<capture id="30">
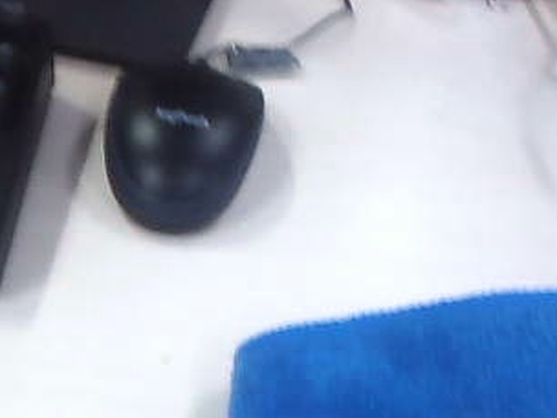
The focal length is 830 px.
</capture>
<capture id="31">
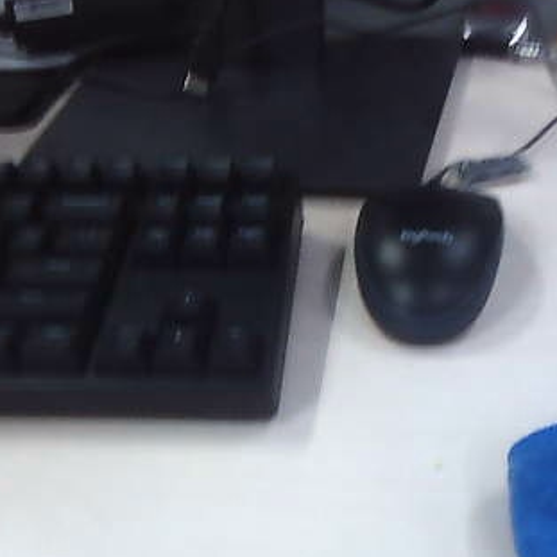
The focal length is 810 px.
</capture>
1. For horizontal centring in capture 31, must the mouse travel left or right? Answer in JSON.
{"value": "left"}
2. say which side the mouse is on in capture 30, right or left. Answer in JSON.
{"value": "left"}
